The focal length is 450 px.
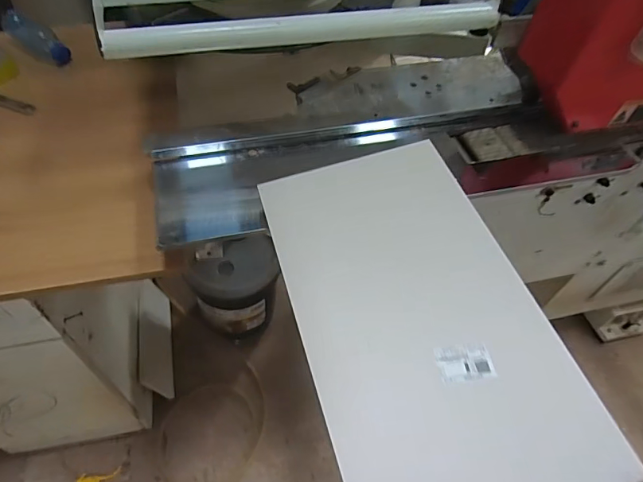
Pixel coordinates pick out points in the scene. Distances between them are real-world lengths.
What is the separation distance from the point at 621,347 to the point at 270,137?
1531 mm

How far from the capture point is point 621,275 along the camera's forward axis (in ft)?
4.57

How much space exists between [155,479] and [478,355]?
48.09 inches

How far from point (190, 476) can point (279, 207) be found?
109.9 cm

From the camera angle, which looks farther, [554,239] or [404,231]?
[554,239]

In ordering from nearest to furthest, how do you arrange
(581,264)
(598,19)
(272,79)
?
1. (598,19)
2. (581,264)
3. (272,79)

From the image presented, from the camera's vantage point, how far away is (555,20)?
0.70 meters

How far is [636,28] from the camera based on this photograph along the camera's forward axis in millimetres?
657

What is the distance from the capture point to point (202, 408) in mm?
1471

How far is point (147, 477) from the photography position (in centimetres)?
135.9

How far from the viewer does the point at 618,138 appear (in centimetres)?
86.5

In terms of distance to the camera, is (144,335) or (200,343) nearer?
(144,335)

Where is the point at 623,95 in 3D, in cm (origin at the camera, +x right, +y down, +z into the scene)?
(49.9, -24.6, 78.3)

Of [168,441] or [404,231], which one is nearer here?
[404,231]

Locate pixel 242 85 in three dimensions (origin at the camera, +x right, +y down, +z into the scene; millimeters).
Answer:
(-422, -817, 2290)

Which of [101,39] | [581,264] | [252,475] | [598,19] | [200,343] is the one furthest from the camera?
[200,343]

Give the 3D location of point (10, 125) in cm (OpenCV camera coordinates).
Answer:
(-62.3, -23.1, 84.0)

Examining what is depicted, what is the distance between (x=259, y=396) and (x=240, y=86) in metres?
1.55

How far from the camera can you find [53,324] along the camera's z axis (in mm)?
768

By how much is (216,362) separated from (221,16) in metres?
1.09

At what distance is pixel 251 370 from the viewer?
1.56 m

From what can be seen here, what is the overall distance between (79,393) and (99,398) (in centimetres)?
6.1

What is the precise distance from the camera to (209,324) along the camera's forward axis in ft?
5.25
